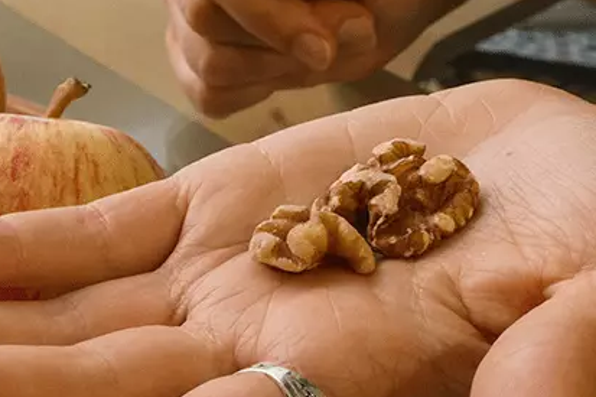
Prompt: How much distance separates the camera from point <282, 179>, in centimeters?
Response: About 36 centimeters.

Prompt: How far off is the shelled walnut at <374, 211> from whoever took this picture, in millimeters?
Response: About 347 millimeters.

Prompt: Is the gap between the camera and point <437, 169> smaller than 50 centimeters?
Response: Yes.

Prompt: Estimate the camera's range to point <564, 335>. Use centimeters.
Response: About 28 centimeters.

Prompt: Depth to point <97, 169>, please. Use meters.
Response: About 0.36 meters.

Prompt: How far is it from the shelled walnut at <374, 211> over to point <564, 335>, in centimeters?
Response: About 7 centimeters.

